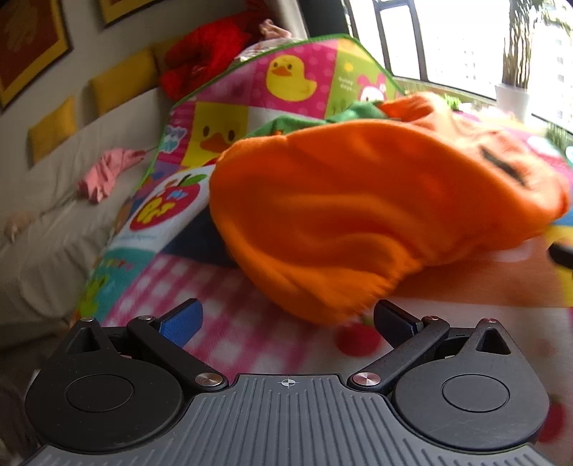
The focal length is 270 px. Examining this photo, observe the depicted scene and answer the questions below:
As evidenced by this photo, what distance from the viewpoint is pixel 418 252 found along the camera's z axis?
14.8cm

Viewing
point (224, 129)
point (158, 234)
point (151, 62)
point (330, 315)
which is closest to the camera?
point (330, 315)

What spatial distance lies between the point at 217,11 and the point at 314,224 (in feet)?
4.710

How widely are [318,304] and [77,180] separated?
1421 millimetres

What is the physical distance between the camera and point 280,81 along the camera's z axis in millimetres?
556

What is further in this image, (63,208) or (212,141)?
(63,208)

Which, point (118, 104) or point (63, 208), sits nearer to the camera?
point (63, 208)

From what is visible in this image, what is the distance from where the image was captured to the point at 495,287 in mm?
145

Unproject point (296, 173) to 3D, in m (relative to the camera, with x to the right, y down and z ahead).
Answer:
(0.007, -0.043, 0.178)

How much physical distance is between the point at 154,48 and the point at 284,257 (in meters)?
1.412

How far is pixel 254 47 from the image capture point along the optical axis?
0.752m

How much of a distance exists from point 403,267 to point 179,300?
17.2 cm

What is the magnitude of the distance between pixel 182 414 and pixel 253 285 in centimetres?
15.7

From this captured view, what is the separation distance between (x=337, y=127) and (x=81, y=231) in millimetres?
837

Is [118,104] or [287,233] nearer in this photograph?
[287,233]

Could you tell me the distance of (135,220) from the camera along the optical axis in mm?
370

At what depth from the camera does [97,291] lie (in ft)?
0.834

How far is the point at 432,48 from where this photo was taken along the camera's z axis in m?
1.887

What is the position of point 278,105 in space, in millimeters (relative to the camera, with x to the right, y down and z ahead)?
(-19, -310, 581)

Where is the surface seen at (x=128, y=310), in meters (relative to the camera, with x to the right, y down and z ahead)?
(-0.145, 0.067, 0.209)

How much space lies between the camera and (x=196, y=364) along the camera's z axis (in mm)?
67

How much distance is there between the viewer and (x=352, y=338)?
6.11 inches

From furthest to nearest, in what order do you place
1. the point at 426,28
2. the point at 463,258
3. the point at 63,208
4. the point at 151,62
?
the point at 426,28 → the point at 151,62 → the point at 63,208 → the point at 463,258
